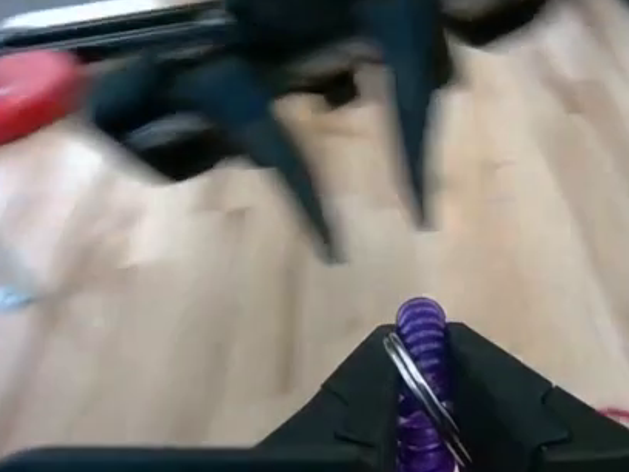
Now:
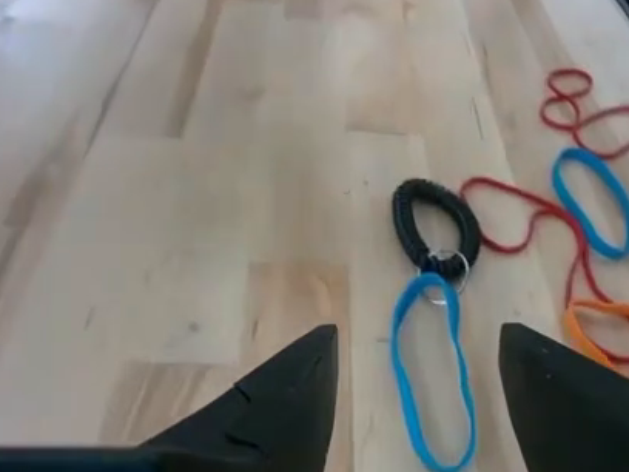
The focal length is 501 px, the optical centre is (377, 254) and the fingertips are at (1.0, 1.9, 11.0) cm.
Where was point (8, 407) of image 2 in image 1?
out of view
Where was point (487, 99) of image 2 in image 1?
[598, 289]
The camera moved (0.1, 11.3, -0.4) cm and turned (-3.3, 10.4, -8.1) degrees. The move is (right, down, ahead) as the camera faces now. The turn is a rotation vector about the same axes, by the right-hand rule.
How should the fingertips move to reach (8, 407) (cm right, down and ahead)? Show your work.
Same point in image 1: out of view, so can't triangulate
Depth ≈ 17.1 cm
Right of the camera ≈ -12.8 cm
Down from the camera ≈ 5.3 cm
Offset = (right, down, depth) − fingertips = (-12.8, 5.3, 17.1) − (1.0, 1.9, 11.0) = (-13.8, 3.4, 6.1) cm
Is that point where the fingertips would close? no
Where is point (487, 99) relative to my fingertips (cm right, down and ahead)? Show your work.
Same point in image 1: (598, 289)
Lens distortion: small
With the camera's turn undone = (598, 289) rotated by (3.3, -10.4, 8.1) degrees = (491, 282)
Disparity in y = 282 − 99 = 183 px
Pixels from centre = 282 − 254 = 28 px
Depth = (focal length × move down − pixels from centre × move ahead) ÷ disparity = (501 × 11.3 − 28 × (-0.4)) ÷ 183 = (5661.3 − (-11.2)) ÷ 183 = 5672.5 ÷ 183 = 31.0 cm
Right of the camera = (x − centre x) × depth ÷ focal length = (487 − 377) × 31.0 ÷ 501 = 6.8 cm
Down from the camera = (y − centre y) × depth ÷ focal length = (99 − 254) × 31.0 ÷ 501 = -9.6 cm
Offset = (right, down, depth) − fingertips = (6.8, -9.6, 31.0) − (1.0, 1.9, 11.0) = (5.8, -11.5, 20.0) cm
Is that point where the fingertips would close? no
